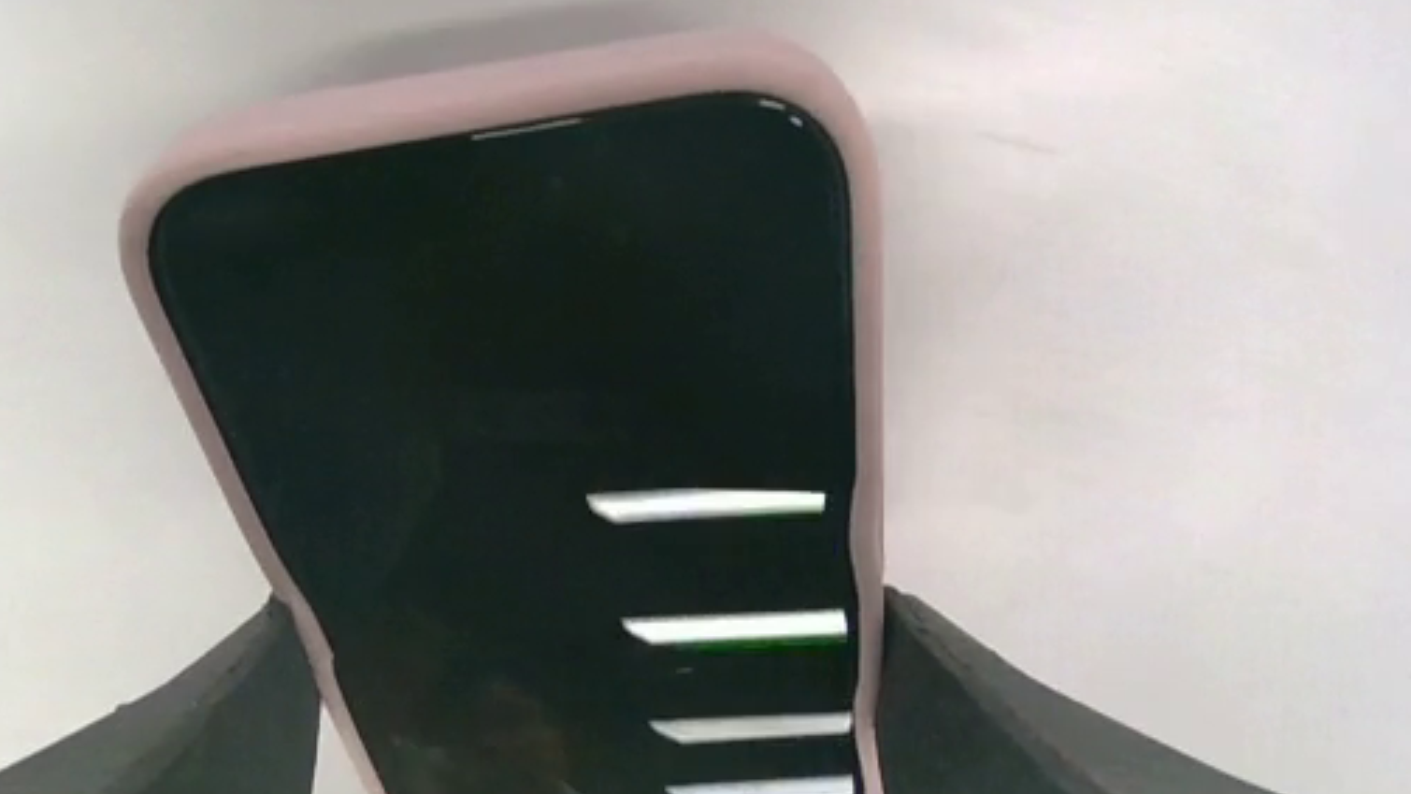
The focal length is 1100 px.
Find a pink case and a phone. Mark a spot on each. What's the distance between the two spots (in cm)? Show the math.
Pink case: pixel (699, 63), depth ~ 11.3 cm
Phone: pixel (511, 335), depth ~ 12.4 cm
Gap in the image plane ~ 3.3 cm
Depth gap = 12.4 - 11.3 = 1.1 cm
Straight-line distance = sqrt(gap in the image plane**2 + depth gap**2) = sqrt(3.3**2 + 1.1**2) = 3.5 cm
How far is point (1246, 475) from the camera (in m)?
0.17
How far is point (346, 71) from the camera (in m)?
0.15
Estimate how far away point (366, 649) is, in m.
0.15
